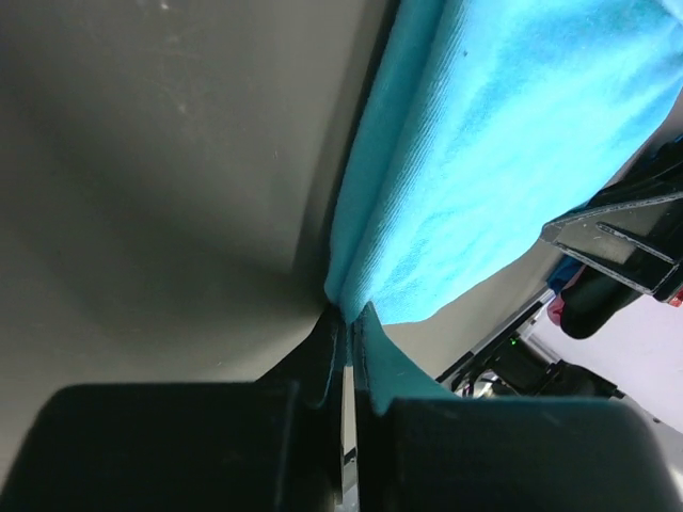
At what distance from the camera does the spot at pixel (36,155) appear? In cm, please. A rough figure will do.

5 cm from the camera.

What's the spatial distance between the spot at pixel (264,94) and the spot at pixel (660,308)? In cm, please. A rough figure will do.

I'd say 83 cm.

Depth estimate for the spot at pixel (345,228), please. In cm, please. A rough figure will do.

The spot at pixel (345,228) sits about 11 cm away.

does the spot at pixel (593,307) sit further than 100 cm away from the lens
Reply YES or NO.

NO

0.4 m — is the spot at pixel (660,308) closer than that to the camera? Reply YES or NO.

NO

